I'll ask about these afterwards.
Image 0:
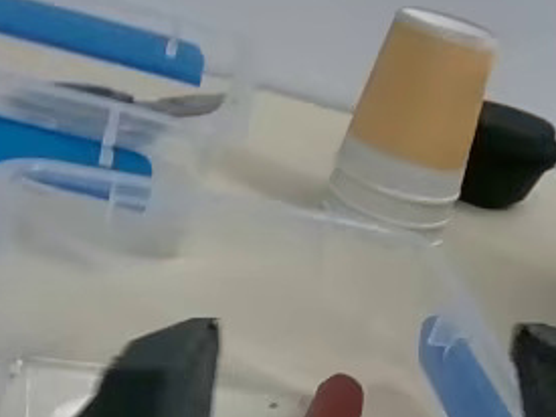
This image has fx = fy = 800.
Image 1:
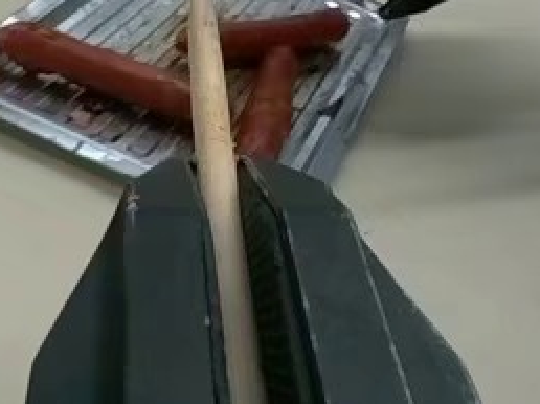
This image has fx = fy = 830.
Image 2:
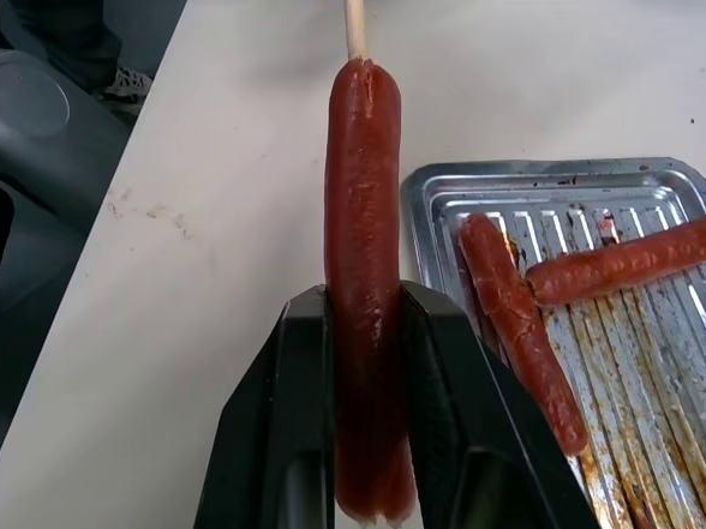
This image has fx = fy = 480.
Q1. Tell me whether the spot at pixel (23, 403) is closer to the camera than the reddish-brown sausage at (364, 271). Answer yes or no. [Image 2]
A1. no

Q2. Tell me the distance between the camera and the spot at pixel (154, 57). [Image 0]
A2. Roughly 0.465 m.

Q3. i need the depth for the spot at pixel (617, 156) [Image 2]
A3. It's 0.230 m away.

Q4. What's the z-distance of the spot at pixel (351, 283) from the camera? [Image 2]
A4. Roughly 0.089 m.

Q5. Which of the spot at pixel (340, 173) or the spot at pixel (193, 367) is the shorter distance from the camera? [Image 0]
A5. the spot at pixel (193, 367)

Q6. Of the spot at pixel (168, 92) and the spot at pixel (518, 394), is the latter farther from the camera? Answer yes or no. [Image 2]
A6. no

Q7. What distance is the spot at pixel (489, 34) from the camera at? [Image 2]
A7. It's 0.256 m away.

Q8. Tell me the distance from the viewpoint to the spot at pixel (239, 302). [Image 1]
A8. It's about 0.080 m away.

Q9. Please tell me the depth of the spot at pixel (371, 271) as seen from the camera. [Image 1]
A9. The camera is 0.075 m from the spot at pixel (371, 271).

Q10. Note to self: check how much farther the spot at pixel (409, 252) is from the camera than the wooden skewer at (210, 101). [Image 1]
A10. Around 0.157 m deeper.

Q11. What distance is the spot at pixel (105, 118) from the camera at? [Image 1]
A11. 0.281 m.

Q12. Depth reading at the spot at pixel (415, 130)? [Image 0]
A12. Looks like 0.417 m.

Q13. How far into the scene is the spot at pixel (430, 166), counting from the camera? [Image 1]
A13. Maybe 0.319 m.

